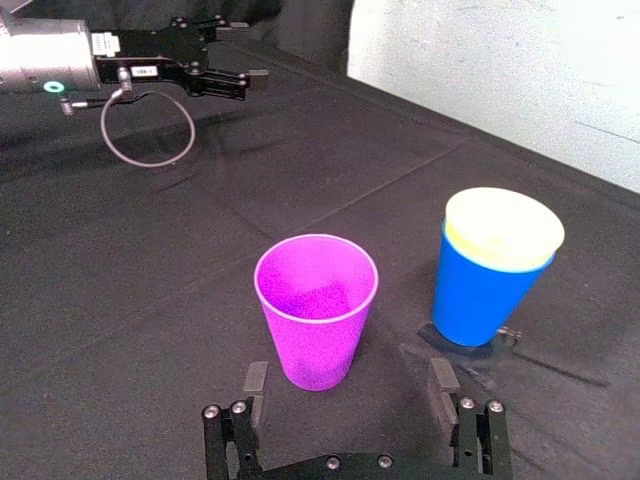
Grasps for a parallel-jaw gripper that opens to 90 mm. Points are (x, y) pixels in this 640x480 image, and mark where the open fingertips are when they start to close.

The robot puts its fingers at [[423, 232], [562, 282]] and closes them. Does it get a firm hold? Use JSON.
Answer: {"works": true}

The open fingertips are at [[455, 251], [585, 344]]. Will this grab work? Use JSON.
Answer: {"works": false, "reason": "finger_hits_object"}

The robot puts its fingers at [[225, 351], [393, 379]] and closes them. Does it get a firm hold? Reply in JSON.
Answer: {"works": false, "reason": "slips"}

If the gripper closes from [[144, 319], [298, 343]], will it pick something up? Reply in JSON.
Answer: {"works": false, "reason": "finger_hits_object"}

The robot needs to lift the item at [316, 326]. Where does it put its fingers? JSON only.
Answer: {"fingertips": [[240, 308], [391, 310]]}

